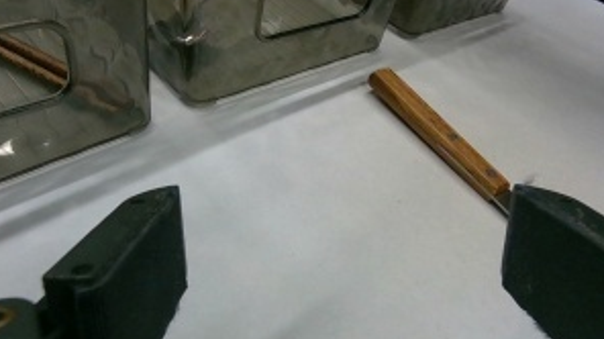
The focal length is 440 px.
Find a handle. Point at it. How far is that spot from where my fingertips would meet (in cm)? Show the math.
Where the fingertips would meet: at (347, 209), depth ≈ 11.4 cm
Handle: at (392, 90), depth ≈ 24.8 cm
Ahead = object depth - fingertip depth = 24.8 - 11.4 = 13.4 cm
Right of the fingertips ≈ 3.7 cm
Down from the fingertips ≈ -5.7 cm
Straight-line distance = √(ahead² + right² + down²) = √(13.4² + 3.7² + (-5.7)²) = 15.0 cm
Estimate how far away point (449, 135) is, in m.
0.230
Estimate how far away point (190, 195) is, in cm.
18.4
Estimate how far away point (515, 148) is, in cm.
25.7
